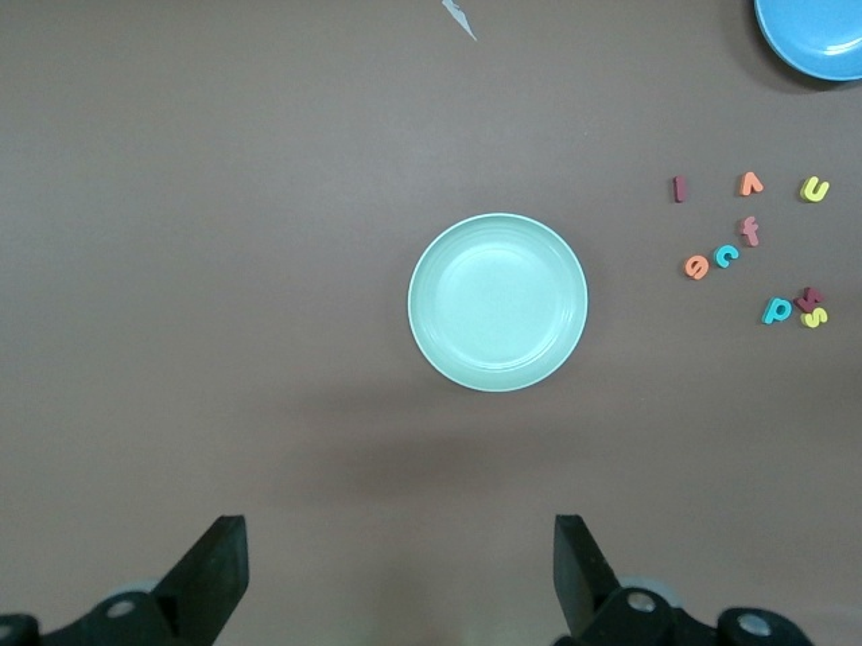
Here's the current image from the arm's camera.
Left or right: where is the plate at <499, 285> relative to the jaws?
That's right.
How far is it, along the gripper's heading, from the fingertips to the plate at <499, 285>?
431 millimetres in the pointing direction.
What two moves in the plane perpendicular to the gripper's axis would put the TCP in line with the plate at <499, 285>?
The gripper should go 81 millimetres right and 73 millimetres up.
